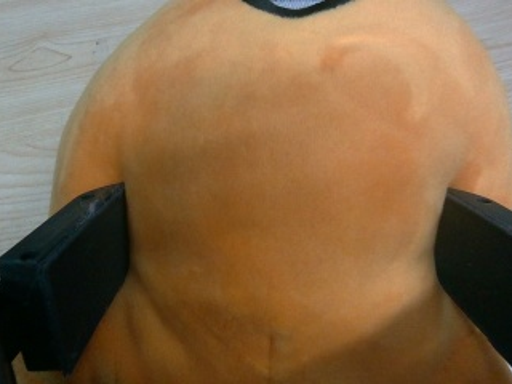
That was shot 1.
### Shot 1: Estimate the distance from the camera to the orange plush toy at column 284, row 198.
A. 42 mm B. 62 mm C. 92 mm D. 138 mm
C.

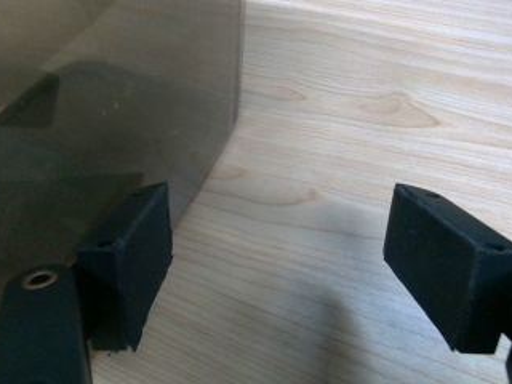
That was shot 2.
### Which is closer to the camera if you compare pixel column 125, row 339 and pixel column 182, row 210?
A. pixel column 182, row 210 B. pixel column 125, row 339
B.

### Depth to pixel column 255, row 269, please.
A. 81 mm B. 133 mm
B.

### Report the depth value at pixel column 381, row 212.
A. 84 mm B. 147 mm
B.

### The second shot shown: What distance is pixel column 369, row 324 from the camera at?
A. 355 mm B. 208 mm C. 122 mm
C.

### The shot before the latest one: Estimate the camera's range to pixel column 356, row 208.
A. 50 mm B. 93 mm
B.

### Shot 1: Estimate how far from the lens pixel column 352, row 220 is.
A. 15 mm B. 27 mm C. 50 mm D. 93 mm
D.

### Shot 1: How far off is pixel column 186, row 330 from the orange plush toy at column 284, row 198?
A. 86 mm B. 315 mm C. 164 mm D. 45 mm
D.

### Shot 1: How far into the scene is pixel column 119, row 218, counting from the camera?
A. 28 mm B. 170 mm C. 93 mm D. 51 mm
C.

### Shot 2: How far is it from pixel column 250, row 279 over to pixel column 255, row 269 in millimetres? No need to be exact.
4 mm

